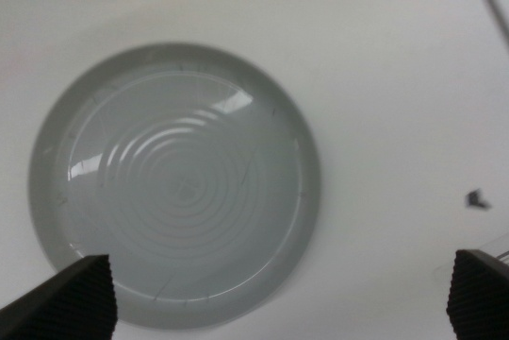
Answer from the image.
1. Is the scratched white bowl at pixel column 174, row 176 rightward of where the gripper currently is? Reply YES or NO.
NO
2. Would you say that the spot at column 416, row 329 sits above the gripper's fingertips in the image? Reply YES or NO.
NO
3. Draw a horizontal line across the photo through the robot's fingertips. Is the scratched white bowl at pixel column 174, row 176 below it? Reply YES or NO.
NO
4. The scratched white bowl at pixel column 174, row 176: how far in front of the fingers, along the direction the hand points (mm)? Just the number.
162
